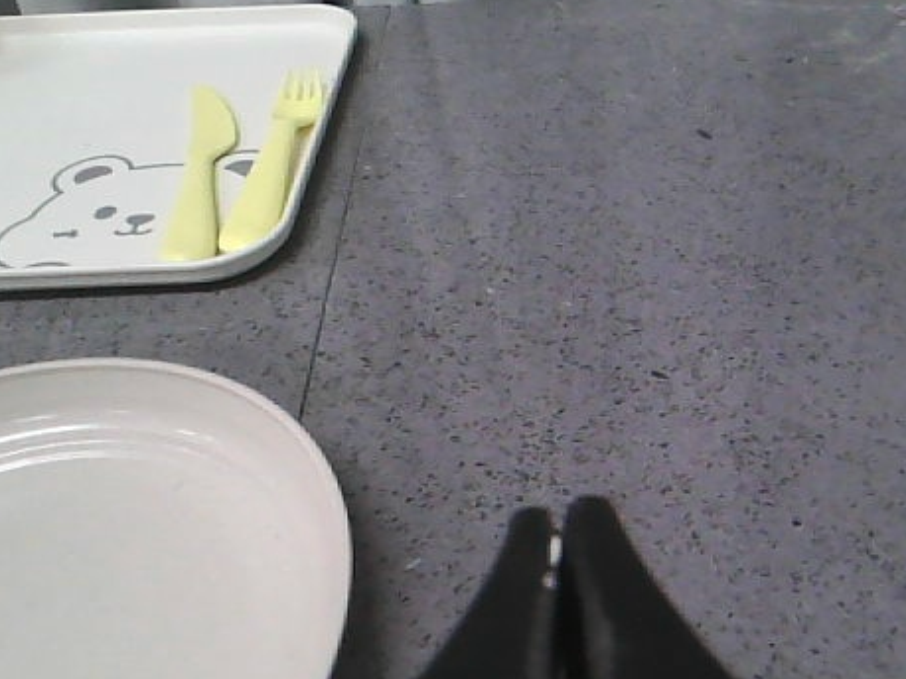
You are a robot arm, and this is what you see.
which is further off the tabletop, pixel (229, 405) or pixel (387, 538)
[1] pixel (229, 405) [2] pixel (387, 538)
[1] pixel (229, 405)
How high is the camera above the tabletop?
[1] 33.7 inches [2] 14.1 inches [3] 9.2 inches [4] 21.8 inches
[3] 9.2 inches
